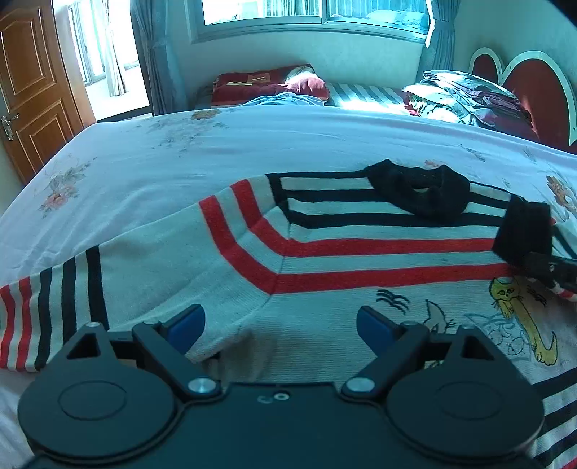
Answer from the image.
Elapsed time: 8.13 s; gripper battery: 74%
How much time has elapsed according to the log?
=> 8.13 s
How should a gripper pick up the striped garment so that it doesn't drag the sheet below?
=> Pinch only a fold of the garment's fabric and lift it gently straight up.
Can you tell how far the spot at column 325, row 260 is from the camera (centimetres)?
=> Roughly 24.4 cm.
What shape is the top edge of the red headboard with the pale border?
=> It is curved into rounded, heart-like lobes.
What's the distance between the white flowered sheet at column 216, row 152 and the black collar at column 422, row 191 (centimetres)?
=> Roughly 30.1 cm.
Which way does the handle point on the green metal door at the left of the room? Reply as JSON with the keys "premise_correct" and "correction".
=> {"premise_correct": false, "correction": "The door at the left is brown and looks wooden, not green metal."}
